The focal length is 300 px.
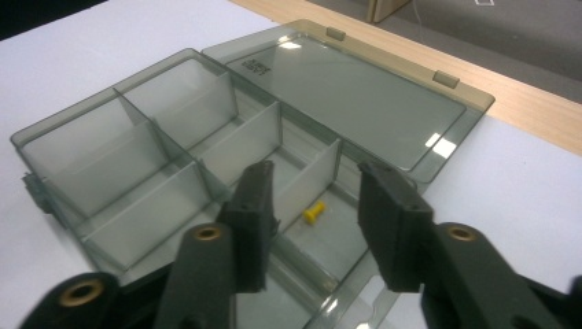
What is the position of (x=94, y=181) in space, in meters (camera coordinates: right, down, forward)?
(-0.114, 0.010, 0.172)

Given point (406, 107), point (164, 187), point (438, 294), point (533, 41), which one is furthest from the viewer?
point (533, 41)

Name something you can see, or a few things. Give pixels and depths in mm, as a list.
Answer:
- divider (312, 180): 167 mm
- small yellow peg (315, 213): 177 mm

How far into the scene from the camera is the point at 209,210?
187 mm

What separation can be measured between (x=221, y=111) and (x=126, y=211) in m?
0.10

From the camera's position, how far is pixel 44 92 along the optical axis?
264 mm

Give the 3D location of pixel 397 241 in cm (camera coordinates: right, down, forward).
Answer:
(2.5, 1.8, 6.9)

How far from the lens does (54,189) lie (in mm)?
153

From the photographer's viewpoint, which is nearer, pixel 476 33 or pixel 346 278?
pixel 346 278

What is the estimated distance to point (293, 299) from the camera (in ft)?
0.51

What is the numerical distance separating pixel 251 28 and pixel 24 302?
0.30 m

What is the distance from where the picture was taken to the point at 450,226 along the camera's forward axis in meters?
0.07

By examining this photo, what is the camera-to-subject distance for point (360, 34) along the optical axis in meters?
0.35

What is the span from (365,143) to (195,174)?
0.12 metres

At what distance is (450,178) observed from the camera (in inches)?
7.86

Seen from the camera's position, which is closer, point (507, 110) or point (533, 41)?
point (507, 110)

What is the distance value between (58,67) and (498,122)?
1.295 feet

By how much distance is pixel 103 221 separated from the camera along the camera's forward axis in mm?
184
